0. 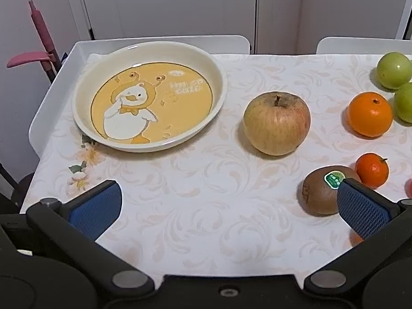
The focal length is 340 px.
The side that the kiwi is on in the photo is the right.
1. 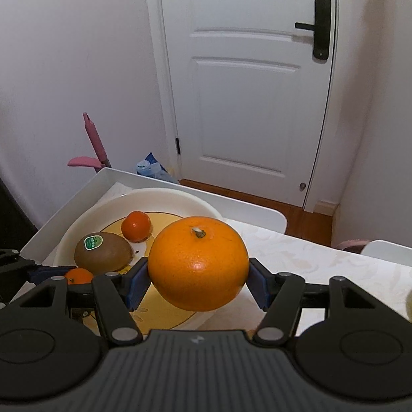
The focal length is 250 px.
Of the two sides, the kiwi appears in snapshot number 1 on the left.
